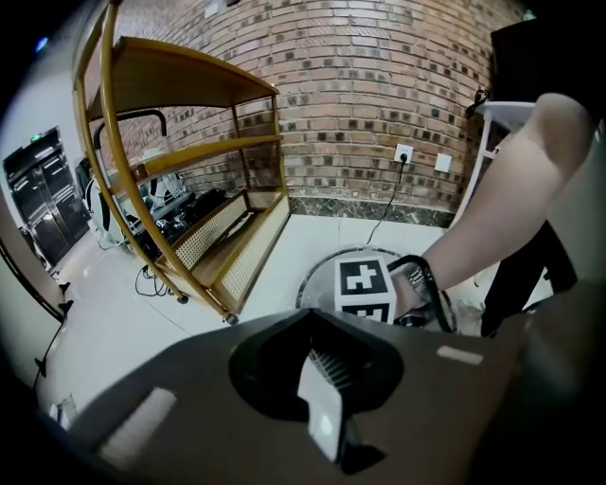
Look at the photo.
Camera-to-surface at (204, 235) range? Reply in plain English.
The depth is 55.6 cm.

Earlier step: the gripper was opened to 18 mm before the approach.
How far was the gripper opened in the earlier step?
18 mm

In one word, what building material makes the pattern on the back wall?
Brick

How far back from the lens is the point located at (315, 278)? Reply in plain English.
Close to 22.4 cm.

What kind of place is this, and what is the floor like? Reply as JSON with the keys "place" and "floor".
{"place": "indoor room", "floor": "pale, smooth tiles"}

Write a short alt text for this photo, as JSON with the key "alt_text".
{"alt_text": "Fisheye view of a person's arm reaching toward a black-and-white marker cube, with a wheeled wooden shelf cart to the left"}

